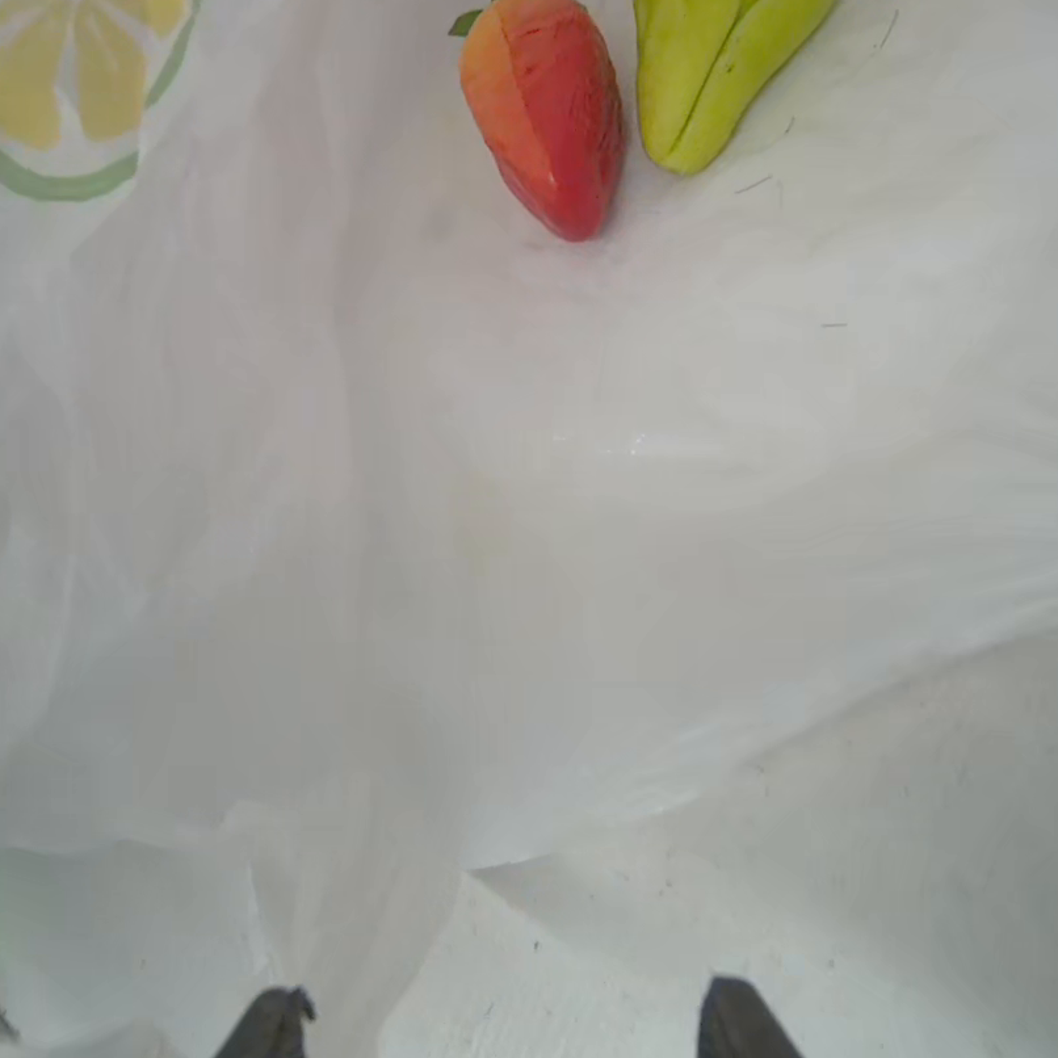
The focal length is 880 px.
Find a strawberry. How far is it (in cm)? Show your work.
Position in the image: (537, 62)
Opposite edges: (476, 120), (615, 76)
Span in the image = √((615 − 476)² + (120 − 76)²) = 146 px
True span ≈ 4.4 cm
Depth = focal length × true span / span in the image = 880 × 4.4 / 146 = 26.5 cm
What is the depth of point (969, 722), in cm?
19.3
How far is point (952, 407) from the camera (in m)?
0.214
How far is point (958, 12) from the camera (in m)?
0.244
